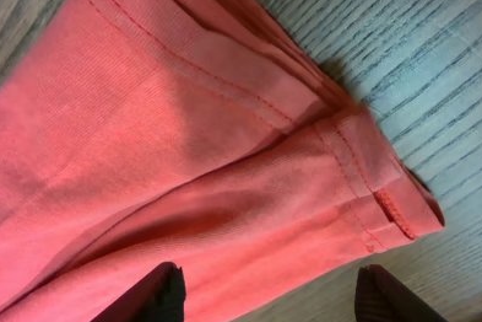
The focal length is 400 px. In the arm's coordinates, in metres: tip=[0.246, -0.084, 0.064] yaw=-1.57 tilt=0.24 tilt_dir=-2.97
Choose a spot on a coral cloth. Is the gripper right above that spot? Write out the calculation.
Coral cloth: at (169, 145)
Where the gripper would land: (262, 127)
Error right in the picture ≈ -0.034 m
Error up in the picture ≈ -0.006 m
Picture right, in the arm's axes = (cos(yaw), sin(yaw)) = (cos(-1.57), sin(-1.57)) = (0.001, -1.000)
Picture up, in the arm's axes = (-sin(yaw), cos(yaw)) = (1.000, 0.001)
Move = error right × picture right + error up × picture up = -0.034 × (0.001, -1.000) + (-0.006) × (1.000, 0.001) = (-0.006, 0.034) m
Target = tip + move = (0.246, -0.084) + (-0.006, 0.034) = (0.240, -0.050) m
Length of the move = √((-0.006)² + 0.034²) = 0.035 m
Lined up (within 0.02 m)? 0.035 ≥ 0.02, so no
